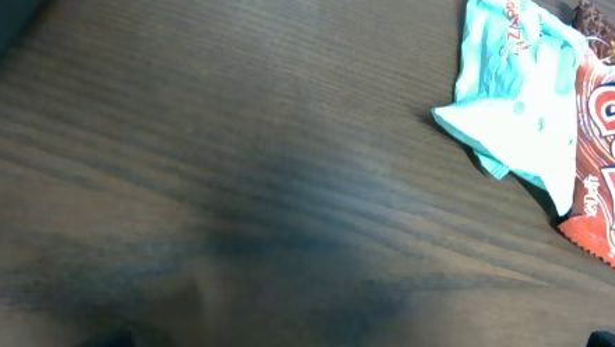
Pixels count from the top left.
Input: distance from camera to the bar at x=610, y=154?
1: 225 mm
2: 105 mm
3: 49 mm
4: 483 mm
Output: 1: 225 mm
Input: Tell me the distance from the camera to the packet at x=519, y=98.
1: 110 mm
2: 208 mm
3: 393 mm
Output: 2: 208 mm
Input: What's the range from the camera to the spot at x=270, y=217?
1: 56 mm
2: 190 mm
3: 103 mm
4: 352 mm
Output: 2: 190 mm
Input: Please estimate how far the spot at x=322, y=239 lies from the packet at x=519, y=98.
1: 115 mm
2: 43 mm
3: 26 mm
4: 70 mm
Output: 1: 115 mm
